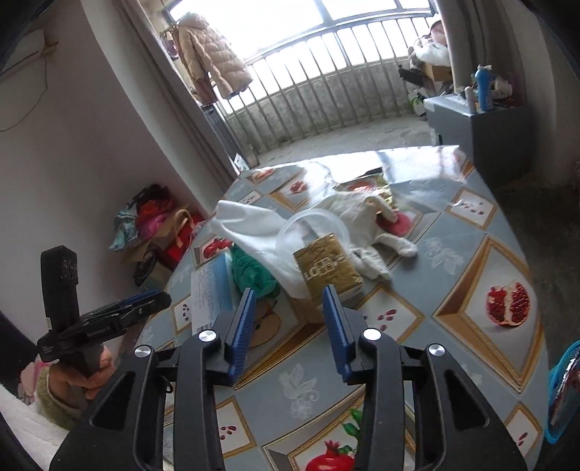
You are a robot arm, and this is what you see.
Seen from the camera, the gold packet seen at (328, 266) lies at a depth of 22.4 cm.
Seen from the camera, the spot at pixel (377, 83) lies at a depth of 174.6 cm.
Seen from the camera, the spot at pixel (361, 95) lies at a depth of 191.2 cm.
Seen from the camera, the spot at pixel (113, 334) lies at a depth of 16.0 cm.
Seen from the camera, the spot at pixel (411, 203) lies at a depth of 28.0 cm.
